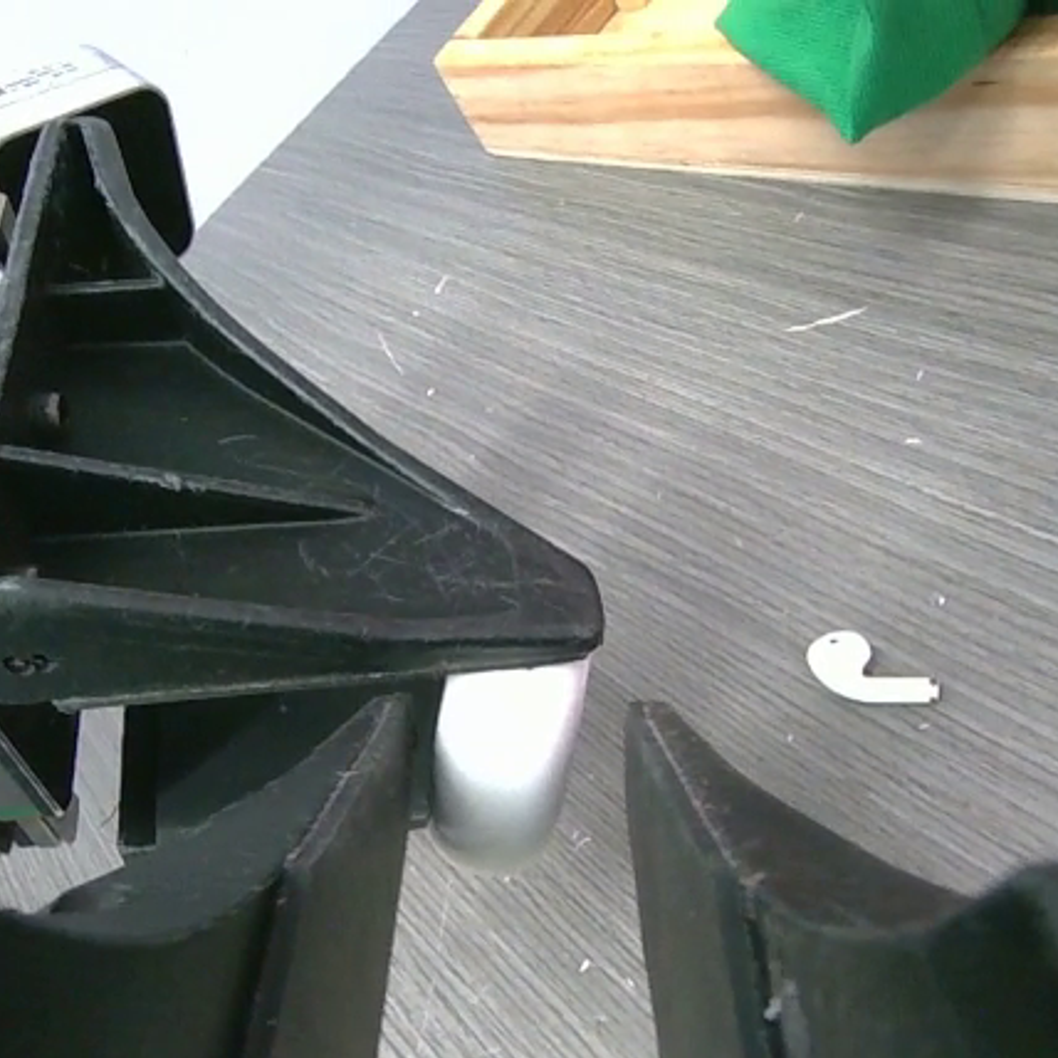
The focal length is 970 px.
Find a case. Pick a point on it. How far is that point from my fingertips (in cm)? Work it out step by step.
Where the fingertips would meet: at (516, 720), depth ≈ 14.9 cm
Case: at (498, 755), depth ≈ 13.2 cm
Forward = object depth - fingertip depth = 13.2 - 14.9 = -1.7 cm
Right of the fingertips ≈ -0.2 cm
Down from the fingertips ≈ 0.3 cm
Straight-line distance = √(forward² + right² + down²) = √((-1.7)² + (-0.2)² + 0.3²) = 1.7 cm
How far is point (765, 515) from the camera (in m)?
0.289
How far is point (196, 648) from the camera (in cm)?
11.6
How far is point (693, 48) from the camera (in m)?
0.338
